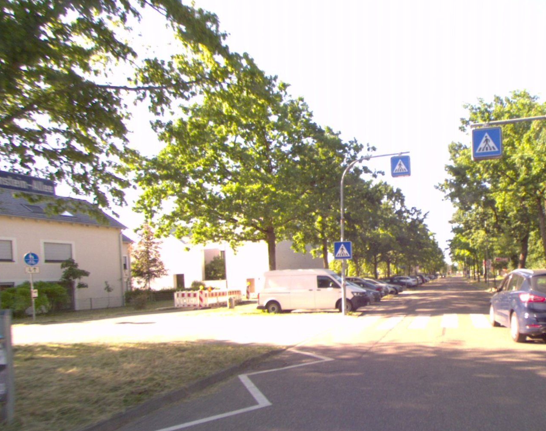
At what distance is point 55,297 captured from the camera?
31.1 meters

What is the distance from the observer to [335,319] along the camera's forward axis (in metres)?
15.6

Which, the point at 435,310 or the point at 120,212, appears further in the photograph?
the point at 435,310

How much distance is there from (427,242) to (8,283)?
56.6m

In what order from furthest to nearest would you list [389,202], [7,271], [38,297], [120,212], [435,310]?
[389,202], [7,271], [38,297], [435,310], [120,212]

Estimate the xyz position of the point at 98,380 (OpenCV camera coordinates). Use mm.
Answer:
(-2723, 2725, 7053)

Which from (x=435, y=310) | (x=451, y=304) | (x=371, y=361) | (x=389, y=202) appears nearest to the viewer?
(x=371, y=361)

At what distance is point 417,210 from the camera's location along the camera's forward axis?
66.0 metres

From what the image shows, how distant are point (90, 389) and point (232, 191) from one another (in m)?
12.8

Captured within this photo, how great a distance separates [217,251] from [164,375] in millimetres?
54476

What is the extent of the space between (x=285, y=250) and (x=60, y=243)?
25.8 meters

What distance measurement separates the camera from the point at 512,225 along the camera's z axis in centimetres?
3061

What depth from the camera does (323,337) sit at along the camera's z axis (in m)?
11.1

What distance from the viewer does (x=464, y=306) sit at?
1756cm

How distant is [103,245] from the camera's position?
37.6 metres

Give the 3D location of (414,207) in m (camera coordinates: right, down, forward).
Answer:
(24.50, -1.80, 64.91)

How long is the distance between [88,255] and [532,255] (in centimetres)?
4345

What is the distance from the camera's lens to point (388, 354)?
7795mm

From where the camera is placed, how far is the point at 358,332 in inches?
454

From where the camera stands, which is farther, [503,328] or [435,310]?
[435,310]

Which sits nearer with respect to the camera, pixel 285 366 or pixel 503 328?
pixel 285 366

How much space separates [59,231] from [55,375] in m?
29.8

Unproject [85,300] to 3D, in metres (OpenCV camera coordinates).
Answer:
(-14.02, 7.03, 35.60)
